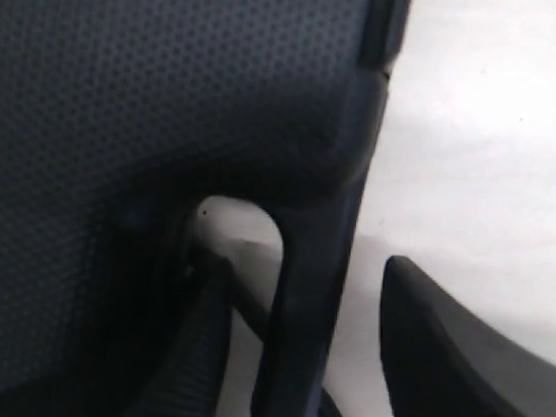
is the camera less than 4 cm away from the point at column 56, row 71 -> No.
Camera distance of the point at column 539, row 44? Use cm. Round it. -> Looks like 13 cm.
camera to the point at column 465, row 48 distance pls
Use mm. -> 129 mm from the camera.
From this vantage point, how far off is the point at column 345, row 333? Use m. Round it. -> 0.14 m from the camera.
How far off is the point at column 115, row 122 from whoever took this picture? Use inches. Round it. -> Depth: 4 in.
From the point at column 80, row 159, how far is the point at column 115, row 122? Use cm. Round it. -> Just about 1 cm.
